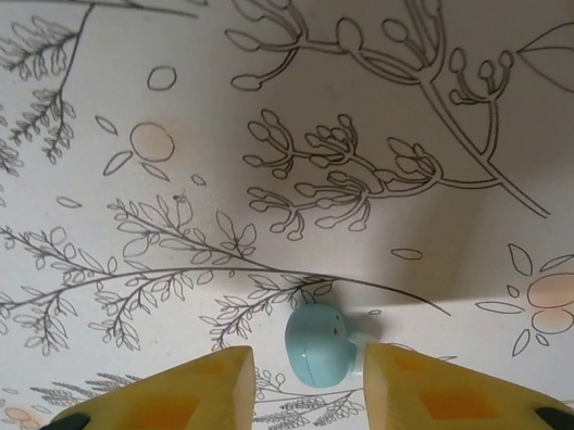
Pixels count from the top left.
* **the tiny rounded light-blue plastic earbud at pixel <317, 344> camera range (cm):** 10
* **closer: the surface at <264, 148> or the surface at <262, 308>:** surface at <264, 148>
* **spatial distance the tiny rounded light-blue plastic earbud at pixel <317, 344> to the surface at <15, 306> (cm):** 9
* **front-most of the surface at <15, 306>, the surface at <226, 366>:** surface at <226, 366>
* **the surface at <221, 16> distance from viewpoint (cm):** 7
